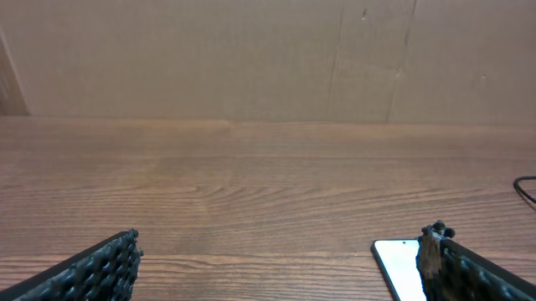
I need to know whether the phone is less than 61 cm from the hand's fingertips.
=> yes
